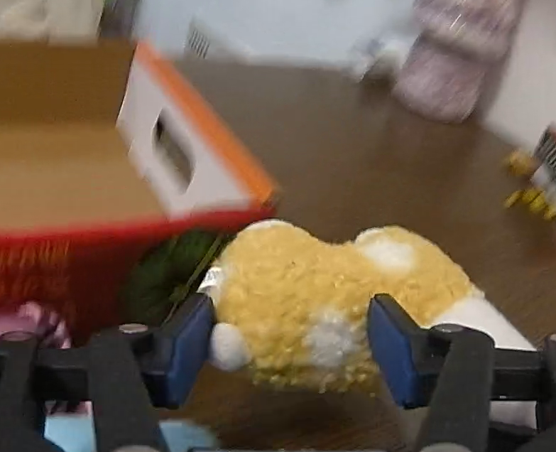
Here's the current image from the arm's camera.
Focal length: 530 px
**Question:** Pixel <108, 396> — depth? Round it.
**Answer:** approximately 8 centimetres

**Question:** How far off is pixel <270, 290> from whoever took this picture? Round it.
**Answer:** approximately 16 centimetres

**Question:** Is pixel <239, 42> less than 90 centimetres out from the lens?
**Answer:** no

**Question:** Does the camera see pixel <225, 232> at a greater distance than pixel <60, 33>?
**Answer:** no

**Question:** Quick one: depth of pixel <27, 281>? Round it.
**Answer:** approximately 18 centimetres

